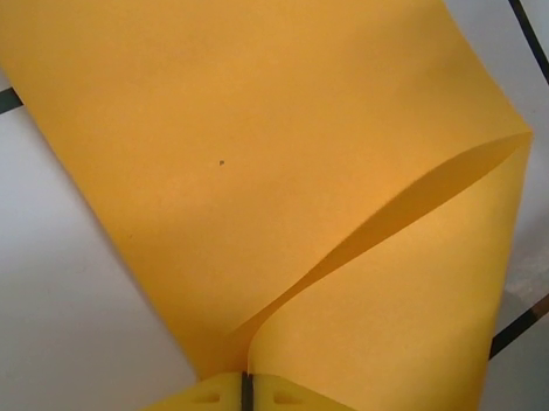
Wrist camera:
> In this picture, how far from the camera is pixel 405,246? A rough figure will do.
0.11 meters
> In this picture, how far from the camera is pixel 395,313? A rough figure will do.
0.10 meters
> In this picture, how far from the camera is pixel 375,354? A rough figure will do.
0.10 meters
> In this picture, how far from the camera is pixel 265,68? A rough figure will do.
0.10 meters
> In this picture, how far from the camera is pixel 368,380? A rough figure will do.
0.10 meters
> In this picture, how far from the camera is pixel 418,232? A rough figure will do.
0.11 meters
